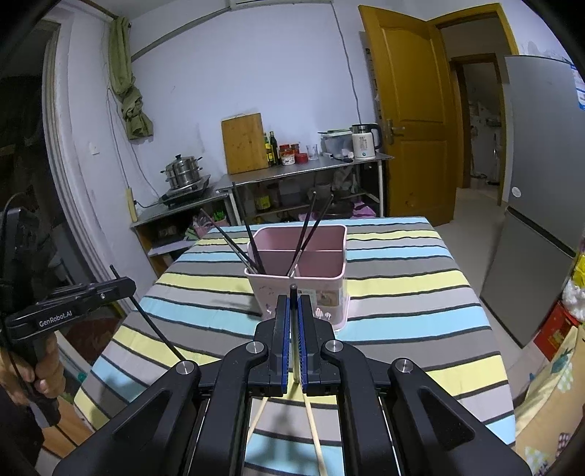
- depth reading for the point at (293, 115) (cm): 153
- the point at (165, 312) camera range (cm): 43
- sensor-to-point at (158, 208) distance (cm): 140
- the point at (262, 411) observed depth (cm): 23
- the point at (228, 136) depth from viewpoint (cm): 151
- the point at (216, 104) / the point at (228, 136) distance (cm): 29
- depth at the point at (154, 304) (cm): 46
